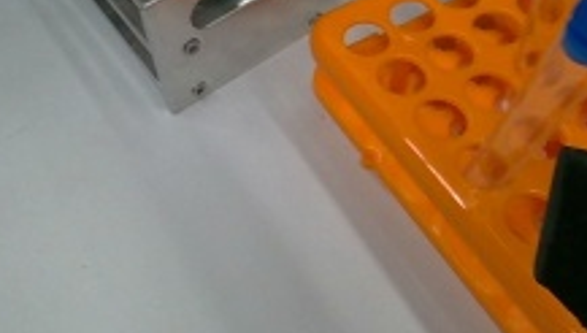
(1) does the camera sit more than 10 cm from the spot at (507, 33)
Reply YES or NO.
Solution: YES.
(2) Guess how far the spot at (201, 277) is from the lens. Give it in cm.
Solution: 24.0 cm.
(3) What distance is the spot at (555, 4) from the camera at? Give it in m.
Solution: 0.211 m.
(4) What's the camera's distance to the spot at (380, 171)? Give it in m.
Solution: 0.244 m.
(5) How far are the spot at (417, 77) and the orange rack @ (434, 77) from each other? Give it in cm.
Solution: 0.7 cm.
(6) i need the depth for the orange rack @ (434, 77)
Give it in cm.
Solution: 22.8 cm.
